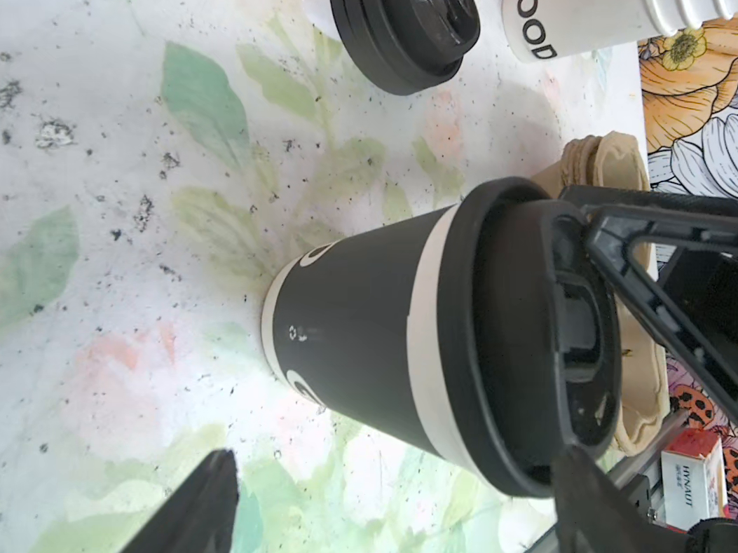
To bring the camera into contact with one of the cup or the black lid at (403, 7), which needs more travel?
the black lid
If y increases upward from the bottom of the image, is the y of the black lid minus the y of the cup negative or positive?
positive
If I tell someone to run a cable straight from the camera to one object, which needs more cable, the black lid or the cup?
the black lid
